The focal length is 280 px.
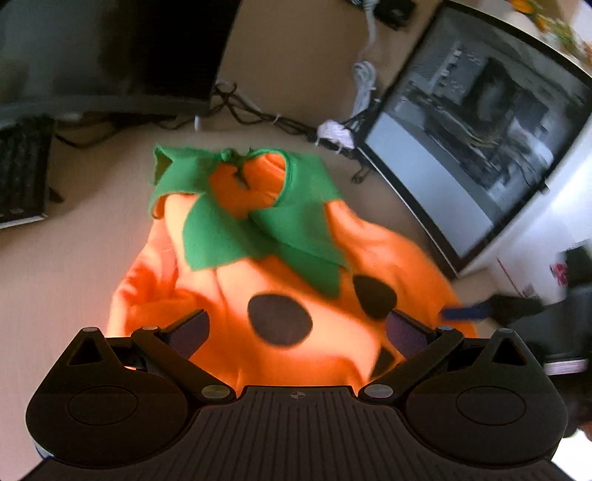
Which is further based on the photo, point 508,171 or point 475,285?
point 475,285

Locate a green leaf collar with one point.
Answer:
(259, 222)

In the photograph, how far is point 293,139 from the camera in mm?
505

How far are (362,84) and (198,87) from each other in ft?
1.335

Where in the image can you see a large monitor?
[481, 148]

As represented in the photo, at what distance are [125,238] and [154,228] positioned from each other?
0.104 feet

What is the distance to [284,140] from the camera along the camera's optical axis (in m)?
0.489

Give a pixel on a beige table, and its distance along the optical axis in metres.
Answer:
(74, 266), 0.189 metres

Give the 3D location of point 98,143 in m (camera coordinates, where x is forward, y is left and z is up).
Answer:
(0.297, 0.272, 0.147)

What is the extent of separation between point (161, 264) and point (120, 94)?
17.9 centimetres

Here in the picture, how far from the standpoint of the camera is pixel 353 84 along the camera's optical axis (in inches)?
20.53

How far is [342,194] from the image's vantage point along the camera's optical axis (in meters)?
0.439

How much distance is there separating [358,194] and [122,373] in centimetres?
45.3

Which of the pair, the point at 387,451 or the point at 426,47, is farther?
the point at 426,47

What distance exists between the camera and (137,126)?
0.354m

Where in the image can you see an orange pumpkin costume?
(333, 259)

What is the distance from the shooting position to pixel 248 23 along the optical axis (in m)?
0.345

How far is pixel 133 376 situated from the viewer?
6.0cm

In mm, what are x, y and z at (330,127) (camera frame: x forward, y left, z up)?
(525, -76, 245)

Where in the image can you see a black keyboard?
[22, 174]

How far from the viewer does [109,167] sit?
280 millimetres
